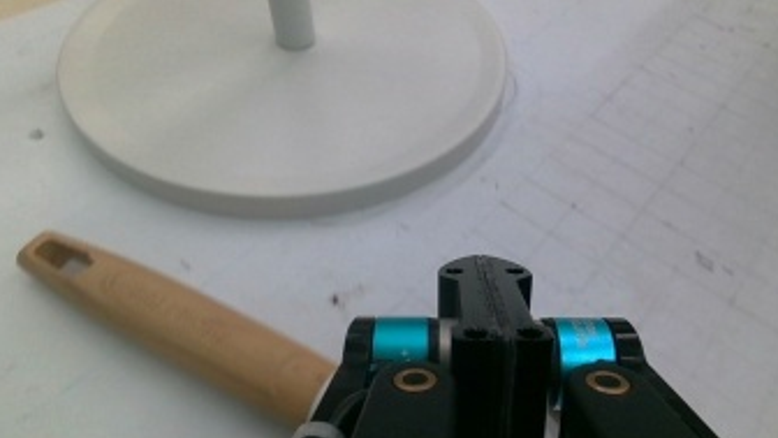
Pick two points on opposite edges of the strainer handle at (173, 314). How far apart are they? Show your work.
Physical span: about 2.1 cm
Endpoints: (155, 351), (188, 288)
Span in the image = sqrt((188 - 155)^2 + (351 - 288)^2) = 71 px
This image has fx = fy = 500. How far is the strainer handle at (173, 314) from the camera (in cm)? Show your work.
Depth = focal length * physical span / span in the image = 500 * 2.1 / 71 = 14.8 cm
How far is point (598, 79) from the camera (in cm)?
26.5
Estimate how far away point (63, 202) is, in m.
0.194
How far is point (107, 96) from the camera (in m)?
0.214
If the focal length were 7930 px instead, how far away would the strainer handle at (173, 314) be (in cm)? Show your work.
Depth = focal length * physical span / span in the image = 7930 * 2.1 / 71 = 234.5 cm
